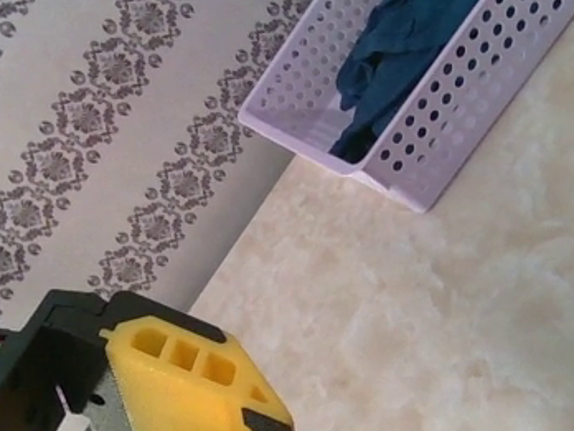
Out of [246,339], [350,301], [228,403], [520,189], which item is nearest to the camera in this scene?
[228,403]

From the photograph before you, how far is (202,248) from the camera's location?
761 millimetres

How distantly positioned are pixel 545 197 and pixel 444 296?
93 millimetres

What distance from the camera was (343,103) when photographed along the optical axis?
686mm

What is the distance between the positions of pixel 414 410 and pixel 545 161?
7.59 inches

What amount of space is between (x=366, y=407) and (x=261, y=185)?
0.366m

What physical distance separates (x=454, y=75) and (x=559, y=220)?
0.129 m

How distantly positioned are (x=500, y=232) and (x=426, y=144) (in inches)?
3.35

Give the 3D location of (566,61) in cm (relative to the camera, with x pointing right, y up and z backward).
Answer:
(20.1, 11.0, -50.4)

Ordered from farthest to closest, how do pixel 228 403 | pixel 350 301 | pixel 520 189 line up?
pixel 350 301
pixel 520 189
pixel 228 403

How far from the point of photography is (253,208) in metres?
0.780

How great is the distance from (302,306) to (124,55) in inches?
12.42

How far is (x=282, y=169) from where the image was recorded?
78.2cm

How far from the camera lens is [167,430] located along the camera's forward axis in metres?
0.205

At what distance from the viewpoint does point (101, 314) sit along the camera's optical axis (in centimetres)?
19.9

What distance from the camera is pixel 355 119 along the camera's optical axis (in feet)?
2.037

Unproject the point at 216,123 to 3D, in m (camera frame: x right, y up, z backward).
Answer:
(-0.079, 0.101, -0.732)

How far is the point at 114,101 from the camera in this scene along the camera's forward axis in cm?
67.7

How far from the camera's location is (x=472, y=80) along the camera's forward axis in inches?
19.53

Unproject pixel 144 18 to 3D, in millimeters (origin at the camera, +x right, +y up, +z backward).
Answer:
(-145, 197, -669)

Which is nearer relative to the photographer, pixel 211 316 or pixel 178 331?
pixel 178 331

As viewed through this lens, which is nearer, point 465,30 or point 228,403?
point 228,403

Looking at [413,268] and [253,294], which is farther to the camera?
[253,294]
